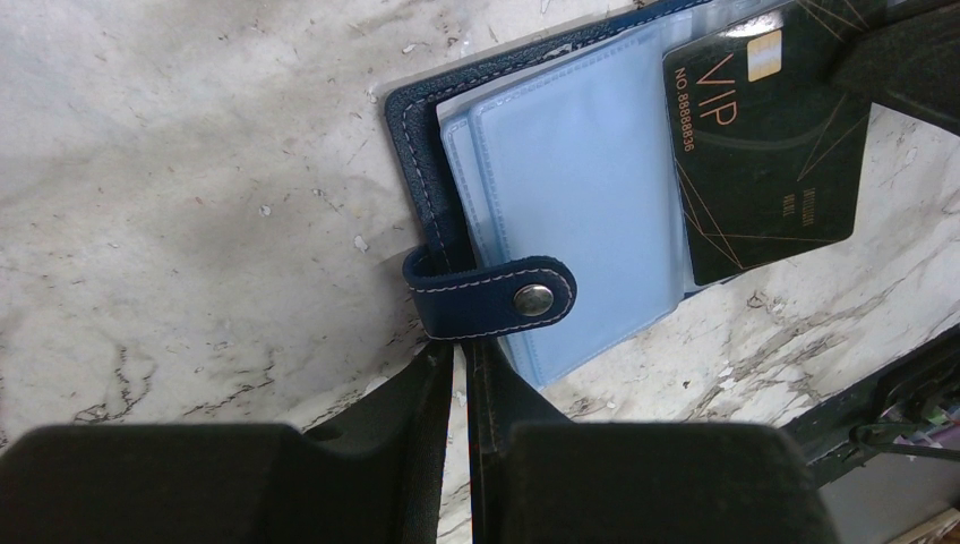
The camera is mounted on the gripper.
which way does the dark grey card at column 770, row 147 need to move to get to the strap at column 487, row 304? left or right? Left.
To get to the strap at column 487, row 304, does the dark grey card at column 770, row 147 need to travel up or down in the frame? Down.
